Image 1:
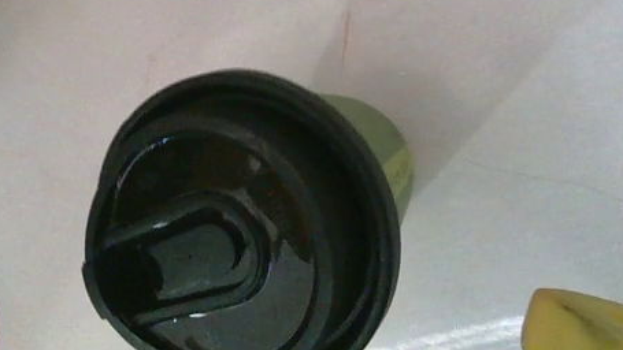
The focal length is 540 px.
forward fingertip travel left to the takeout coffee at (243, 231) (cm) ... 3
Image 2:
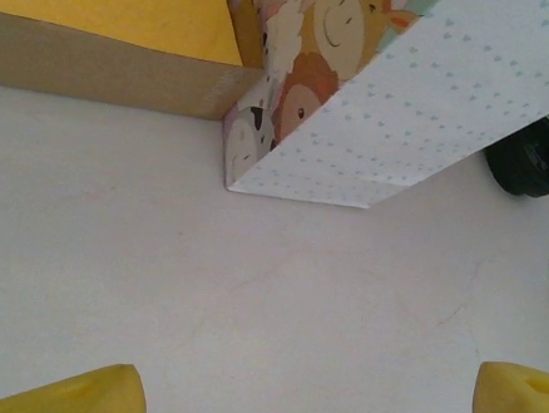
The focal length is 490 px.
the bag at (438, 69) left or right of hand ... right
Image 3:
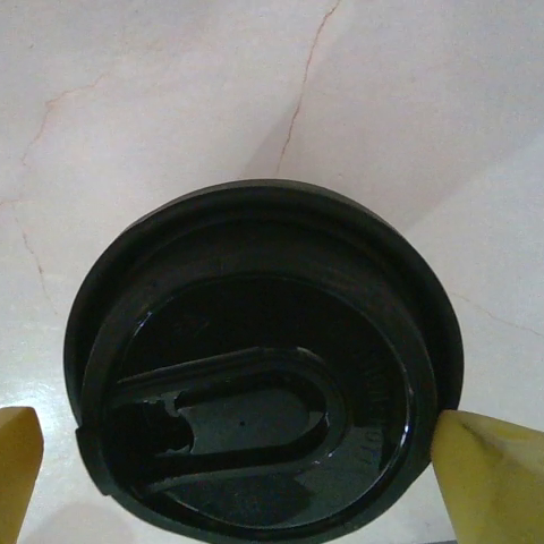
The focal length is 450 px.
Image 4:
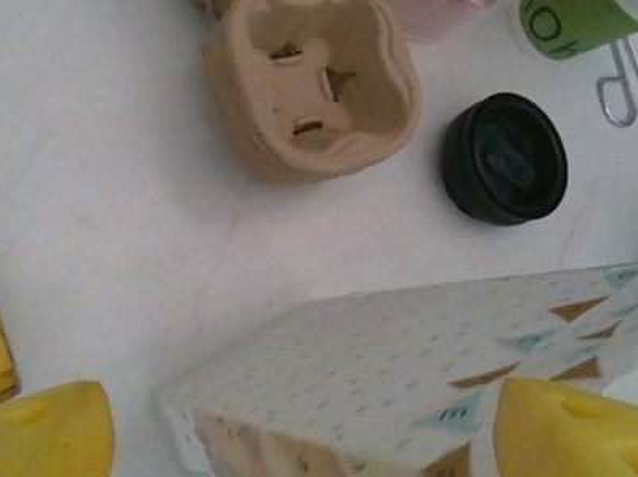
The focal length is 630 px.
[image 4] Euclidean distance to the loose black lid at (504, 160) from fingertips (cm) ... 38
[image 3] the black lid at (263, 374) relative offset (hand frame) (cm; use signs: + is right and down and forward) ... (0, -2, 0)
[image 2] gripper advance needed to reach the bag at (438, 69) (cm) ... 14
